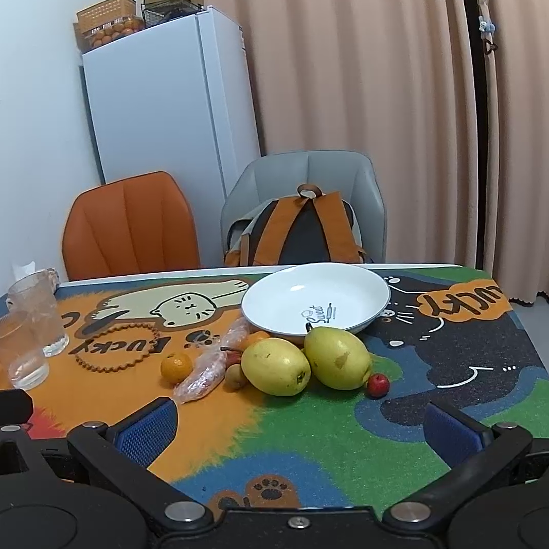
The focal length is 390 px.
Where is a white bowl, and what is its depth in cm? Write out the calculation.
Pixel: (326, 293)
Endpoints: (241, 305), (389, 293)
Size in pixels = sqrt((389 - 241)^2 + (305 - 293)^2) = 148 px
Real size ≈ 20.4 cm
Distance = focal length * real size / size in pixels = 390 * 20.4 / 148 = 53.8 cm
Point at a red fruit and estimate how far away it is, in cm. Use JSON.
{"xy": [377, 386], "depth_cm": 39.1}
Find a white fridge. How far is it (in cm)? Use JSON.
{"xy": [169, 90], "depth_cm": 110.0}
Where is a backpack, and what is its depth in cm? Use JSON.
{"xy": [306, 228], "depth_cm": 94.4}
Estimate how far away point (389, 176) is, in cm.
160.1
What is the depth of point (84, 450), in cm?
7.3
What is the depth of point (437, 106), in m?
1.416
